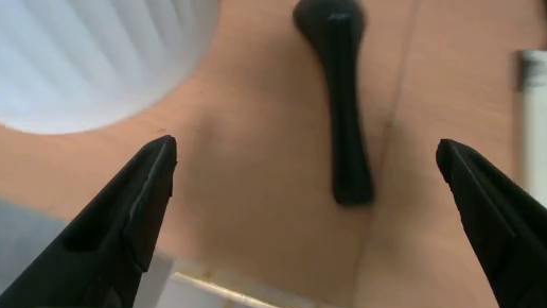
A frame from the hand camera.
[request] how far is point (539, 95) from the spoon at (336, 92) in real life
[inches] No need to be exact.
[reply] 5 in
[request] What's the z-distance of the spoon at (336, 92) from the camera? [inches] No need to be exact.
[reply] 7 in
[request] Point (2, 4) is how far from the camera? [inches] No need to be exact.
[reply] 4 in
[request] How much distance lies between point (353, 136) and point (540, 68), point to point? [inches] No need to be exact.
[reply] 5 in
